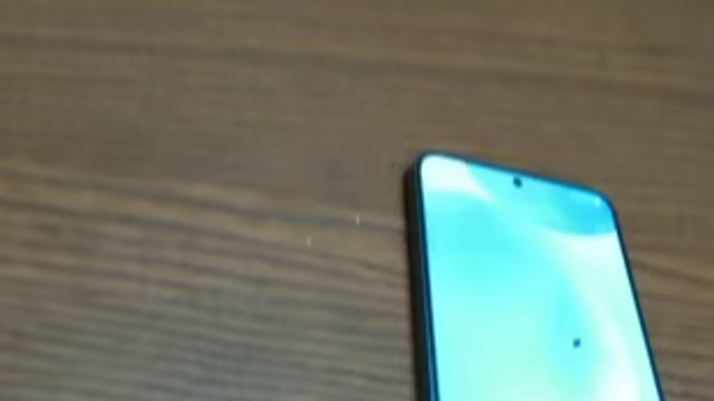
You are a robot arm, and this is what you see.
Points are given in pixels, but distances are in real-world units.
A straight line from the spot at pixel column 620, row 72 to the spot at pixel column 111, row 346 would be 25.1 cm long.
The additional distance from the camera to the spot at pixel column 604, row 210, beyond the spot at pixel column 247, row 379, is 7.5 cm.
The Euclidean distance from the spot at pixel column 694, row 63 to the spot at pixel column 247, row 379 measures 27.7 cm.
